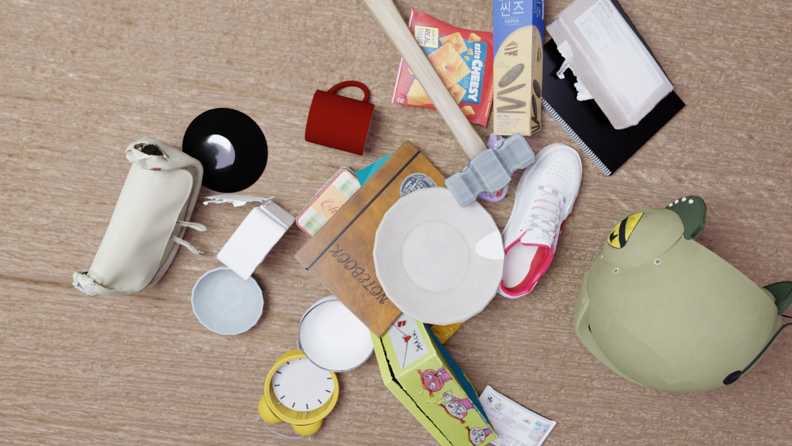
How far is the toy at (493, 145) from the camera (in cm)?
82.7
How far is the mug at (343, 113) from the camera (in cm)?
79.5
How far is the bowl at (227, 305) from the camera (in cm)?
85.8
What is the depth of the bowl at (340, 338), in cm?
86.0
